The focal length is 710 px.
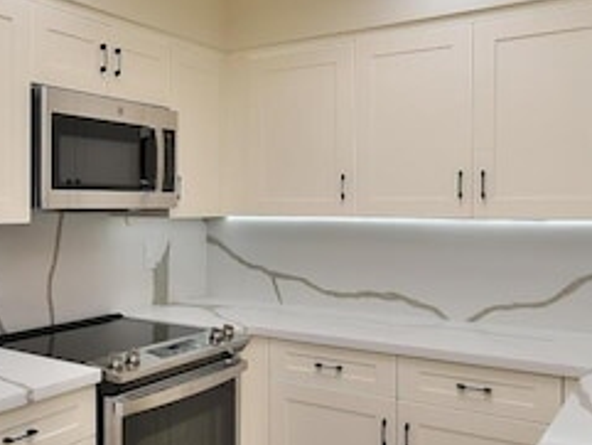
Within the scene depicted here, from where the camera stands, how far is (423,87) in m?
3.02

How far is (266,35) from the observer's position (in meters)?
3.29

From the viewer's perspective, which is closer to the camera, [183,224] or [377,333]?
[377,333]

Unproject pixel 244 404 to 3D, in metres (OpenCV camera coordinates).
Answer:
(-0.23, 0.74, 2.94)

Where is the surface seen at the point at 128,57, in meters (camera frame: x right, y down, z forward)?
(-0.66, -0.65, 2.73)

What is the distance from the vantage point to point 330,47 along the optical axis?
318 centimetres

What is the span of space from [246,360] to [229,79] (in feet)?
4.37

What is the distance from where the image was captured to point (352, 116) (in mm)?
3136

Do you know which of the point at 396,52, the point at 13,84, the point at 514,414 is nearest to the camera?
the point at 13,84

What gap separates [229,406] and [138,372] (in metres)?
0.70

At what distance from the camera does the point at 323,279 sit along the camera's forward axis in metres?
3.45

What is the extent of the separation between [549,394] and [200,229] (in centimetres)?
180

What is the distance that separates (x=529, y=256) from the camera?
10.2 feet

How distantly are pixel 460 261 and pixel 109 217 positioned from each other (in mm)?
1508

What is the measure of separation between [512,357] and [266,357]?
899 mm

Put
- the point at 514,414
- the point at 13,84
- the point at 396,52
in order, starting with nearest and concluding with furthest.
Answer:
1. the point at 13,84
2. the point at 514,414
3. the point at 396,52

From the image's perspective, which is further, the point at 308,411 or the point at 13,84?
the point at 308,411

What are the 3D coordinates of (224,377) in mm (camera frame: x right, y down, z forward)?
(-282, 581, 2693)

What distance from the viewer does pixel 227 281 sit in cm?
368

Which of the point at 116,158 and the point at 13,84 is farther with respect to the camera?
the point at 116,158

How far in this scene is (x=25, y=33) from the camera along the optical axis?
222cm

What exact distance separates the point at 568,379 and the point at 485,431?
1.06 feet

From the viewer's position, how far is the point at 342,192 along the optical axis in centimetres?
316
